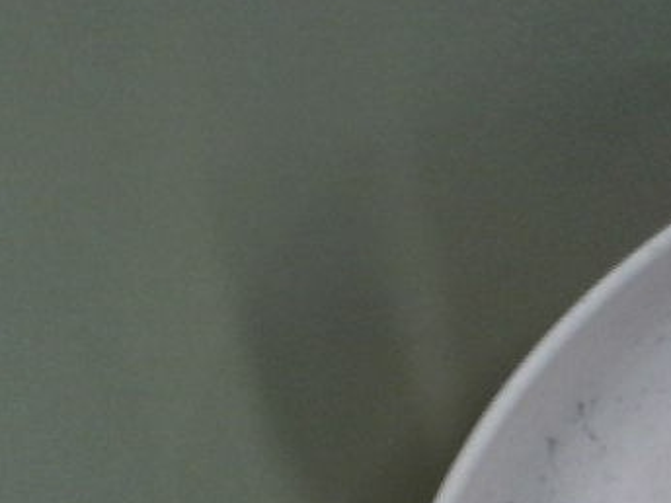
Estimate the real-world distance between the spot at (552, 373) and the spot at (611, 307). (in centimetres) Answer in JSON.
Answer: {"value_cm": 1.4}
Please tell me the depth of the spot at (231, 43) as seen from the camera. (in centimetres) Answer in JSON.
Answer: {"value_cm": 15.8}
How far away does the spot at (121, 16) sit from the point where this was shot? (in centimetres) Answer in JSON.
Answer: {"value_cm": 15.6}
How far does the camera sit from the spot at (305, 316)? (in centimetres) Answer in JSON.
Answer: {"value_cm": 16.1}
